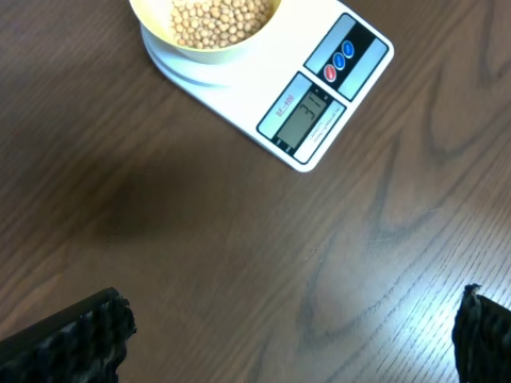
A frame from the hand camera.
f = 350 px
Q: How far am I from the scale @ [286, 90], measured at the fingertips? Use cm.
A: Around 24.8 centimetres.
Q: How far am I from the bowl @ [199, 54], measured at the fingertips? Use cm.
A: Around 22.3 centimetres.
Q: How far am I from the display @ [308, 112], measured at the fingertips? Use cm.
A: Around 24.1 centimetres.
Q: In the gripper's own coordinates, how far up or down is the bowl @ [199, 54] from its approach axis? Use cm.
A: 5.1 centimetres up.
